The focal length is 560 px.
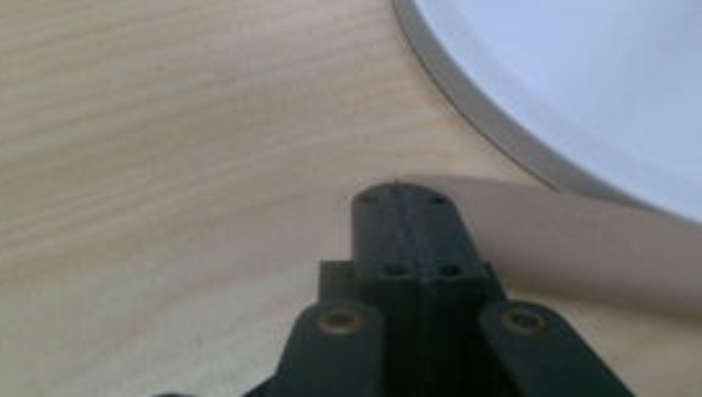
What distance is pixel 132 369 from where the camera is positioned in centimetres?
12.1

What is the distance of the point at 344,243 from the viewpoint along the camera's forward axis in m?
0.14

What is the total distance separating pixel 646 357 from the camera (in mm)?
128

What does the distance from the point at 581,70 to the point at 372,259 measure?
10.0cm

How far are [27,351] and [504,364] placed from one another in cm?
10.5

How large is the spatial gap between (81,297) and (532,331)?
0.10 metres

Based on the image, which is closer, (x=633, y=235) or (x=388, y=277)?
(x=388, y=277)

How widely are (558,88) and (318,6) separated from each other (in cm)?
7.5

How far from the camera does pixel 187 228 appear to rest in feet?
0.45

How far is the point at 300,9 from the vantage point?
6.70 inches

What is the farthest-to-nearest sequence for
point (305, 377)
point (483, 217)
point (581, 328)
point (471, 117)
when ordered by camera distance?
point (471, 117)
point (581, 328)
point (483, 217)
point (305, 377)

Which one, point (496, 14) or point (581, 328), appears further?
point (496, 14)

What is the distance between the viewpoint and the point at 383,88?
0.16 meters

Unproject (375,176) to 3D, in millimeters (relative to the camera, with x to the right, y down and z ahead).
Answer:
(6, -6, 146)

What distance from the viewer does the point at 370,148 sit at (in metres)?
0.15

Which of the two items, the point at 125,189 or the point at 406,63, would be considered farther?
the point at 406,63

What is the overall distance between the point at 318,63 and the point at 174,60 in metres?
0.04

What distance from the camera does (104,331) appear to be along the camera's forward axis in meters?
0.12

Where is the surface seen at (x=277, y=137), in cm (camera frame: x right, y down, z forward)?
(-2.0, -1.6, 14.9)

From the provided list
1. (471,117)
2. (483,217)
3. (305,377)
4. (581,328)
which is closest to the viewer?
(305,377)

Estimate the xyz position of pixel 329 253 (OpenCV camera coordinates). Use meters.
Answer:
(-0.005, 0.013, 0.135)

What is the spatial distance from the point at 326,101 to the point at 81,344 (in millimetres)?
86

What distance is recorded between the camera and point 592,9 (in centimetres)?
16.2
